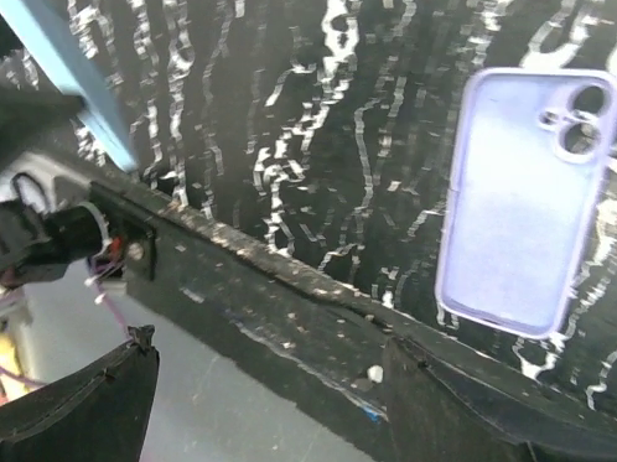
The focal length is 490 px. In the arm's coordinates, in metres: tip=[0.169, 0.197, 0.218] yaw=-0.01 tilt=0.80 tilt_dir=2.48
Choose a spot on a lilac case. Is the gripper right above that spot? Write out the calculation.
Lilac case: at (533, 146)
Spot straight below the gripper: (484, 208)
Error right in the picture ~ 0.021 m
Error up in the picture ~ 0.039 m
Picture right, in the arm's axes = (cos(yaw), sin(yaw)) = (cos(-0.01), sin(-0.01)) = (1.000, -0.010)
Picture up, in the arm's axes = (-sin(yaw), cos(yaw)) = (0.010, 1.000)
Move = error right * picture right + error up * picture up = 0.021 * (1.000, -0.010) + 0.039 * (0.010, 1.000) = (0.021, 0.039) m
Target = tip + move = (0.169, 0.197) + (0.021, 0.039) = (0.190, 0.236) m
Distance to move = sqrt(0.021**2 + 0.039**2) = 0.044 m
Lined up (within 0.02 m)? 0.044 >= 0.02, so no
